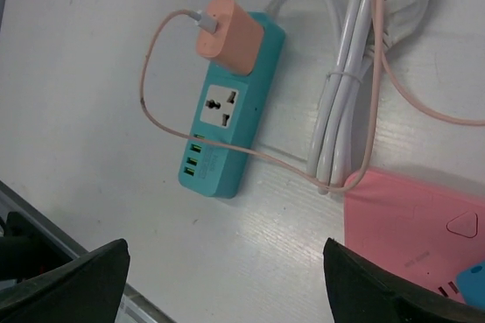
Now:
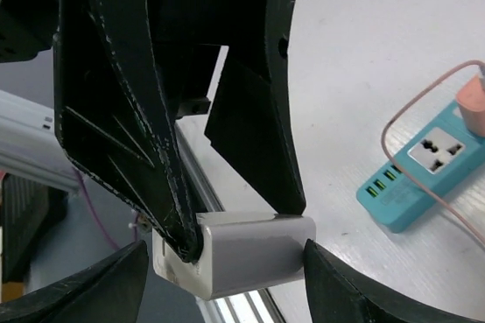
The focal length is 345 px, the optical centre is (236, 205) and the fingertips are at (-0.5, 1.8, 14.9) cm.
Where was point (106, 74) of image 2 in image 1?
out of view
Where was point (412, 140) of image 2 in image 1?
[199, 106]
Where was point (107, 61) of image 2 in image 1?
out of view
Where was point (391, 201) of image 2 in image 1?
[207, 172]
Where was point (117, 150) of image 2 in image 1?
out of view
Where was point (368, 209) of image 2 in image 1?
[193, 189]
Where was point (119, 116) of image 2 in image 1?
out of view
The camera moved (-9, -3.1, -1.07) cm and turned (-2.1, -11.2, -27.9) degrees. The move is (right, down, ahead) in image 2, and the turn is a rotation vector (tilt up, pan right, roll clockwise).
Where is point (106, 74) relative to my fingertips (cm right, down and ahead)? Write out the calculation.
Match in image 1: out of view, so can't triangulate
Depth by eye ~ 13.5 cm
Right of the camera = (x - centre x) * depth / focal length = (106 - 236) * 13.5 / 345 = -5.1 cm
Down from the camera = (y - centre y) * depth / focal length = (74 - 205) * 13.5 / 345 = -5.1 cm
Offset = (right, down, depth) - fingertips = (-5.1, -5.1, 13.5) - (-0.5, 1.8, 14.9) = (-4.6, -6.9, -1.4) cm
Would closing now pinch that exact spot? no
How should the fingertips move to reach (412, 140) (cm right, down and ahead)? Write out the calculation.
Match in image 1: (199, 106)
Lens distortion: small
Corrected for the turn = (199, 106) rotated by (2.1, 11.2, 27.9) degrees = (319, 102)
Shift in x = 319 - 412 = -93 px
Pixels from centre = 319 - 236 = 83 px
Depth = (focal length * move right - pixels from centre * move ahead) / shift = (345 * (-9) - 83 * (-1.07)) / (-93) = (-3105 - (-88.81)) / (-93) = -3016.19 / (-93) = 32.4 cm
Right of the camera ~ 16.8 cm
Down from the camera ~ -6.2 cm
Offset = (right, down, depth) - fingertips = (16.8, -6.2, 32.4) - (-0.5, 1.8, 14.9) = (17.3, -8.0, 17.5) cm
Would closing now pinch that exact spot? no
